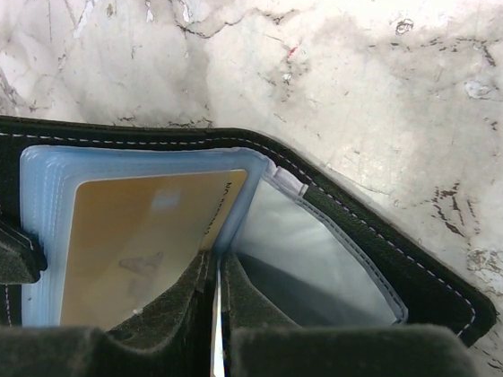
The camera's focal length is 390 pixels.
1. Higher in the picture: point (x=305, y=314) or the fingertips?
The fingertips.
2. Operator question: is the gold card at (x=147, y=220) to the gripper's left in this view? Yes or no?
Yes.
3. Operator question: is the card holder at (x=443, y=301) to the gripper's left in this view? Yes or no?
No.
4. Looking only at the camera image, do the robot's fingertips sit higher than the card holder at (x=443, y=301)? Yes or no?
Yes.
